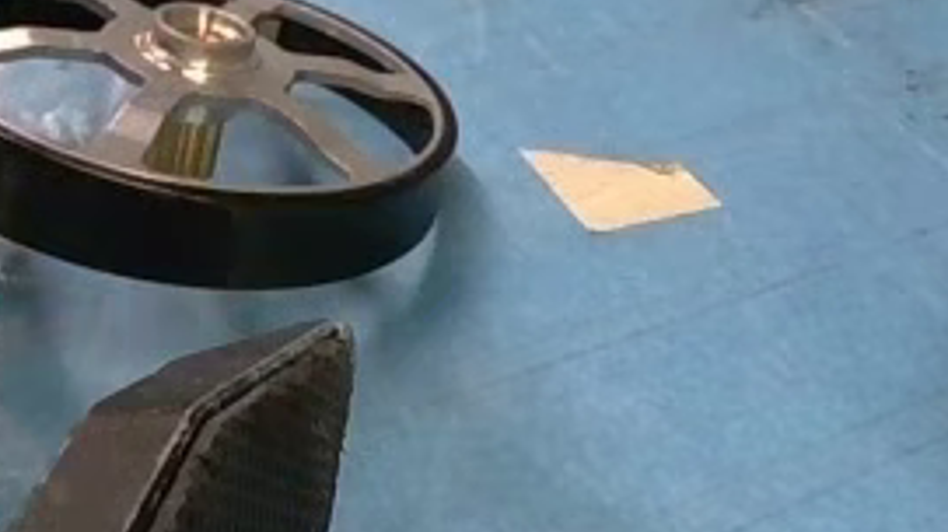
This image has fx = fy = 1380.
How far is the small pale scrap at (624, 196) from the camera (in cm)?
23.7
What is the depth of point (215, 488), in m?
0.08
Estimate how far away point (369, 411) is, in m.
0.19
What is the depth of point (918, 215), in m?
0.24
